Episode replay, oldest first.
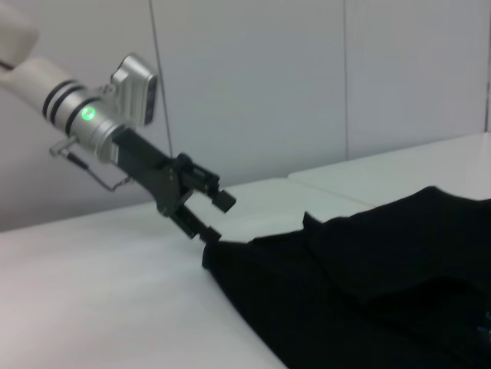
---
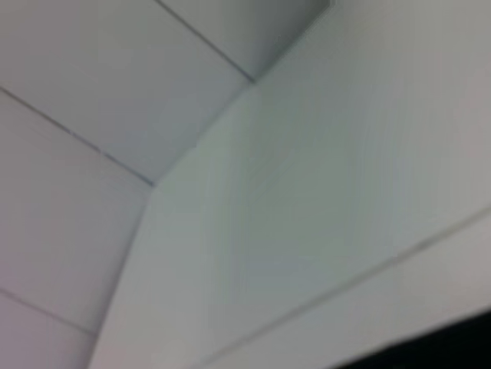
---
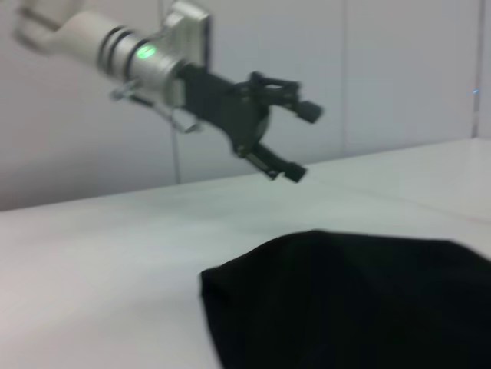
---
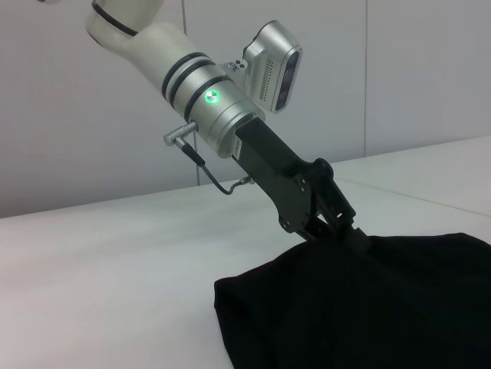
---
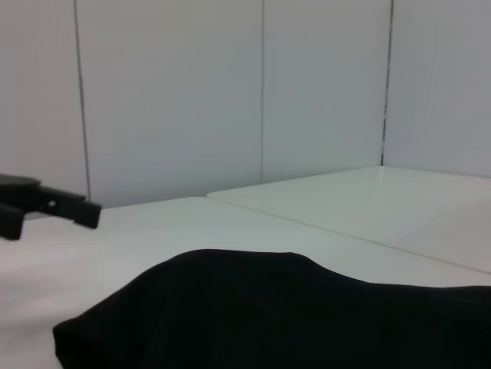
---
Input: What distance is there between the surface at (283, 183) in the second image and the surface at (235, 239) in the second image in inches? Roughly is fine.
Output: 4 inches
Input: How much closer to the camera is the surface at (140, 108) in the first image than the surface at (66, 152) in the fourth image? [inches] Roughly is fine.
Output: 7 inches
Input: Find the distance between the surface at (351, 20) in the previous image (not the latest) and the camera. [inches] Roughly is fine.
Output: 36 inches
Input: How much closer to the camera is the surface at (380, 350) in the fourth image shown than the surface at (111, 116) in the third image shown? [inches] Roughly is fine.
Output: 18 inches
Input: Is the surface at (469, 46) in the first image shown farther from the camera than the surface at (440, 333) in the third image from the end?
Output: yep
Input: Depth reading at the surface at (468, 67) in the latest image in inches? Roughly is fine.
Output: 42 inches
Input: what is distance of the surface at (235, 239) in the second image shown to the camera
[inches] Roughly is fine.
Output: 25 inches
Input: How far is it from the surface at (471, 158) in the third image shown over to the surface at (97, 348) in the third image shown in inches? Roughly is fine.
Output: 33 inches
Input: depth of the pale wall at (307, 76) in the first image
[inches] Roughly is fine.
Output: 36 inches
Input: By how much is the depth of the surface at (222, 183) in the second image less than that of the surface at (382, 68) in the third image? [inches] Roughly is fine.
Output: 9 inches
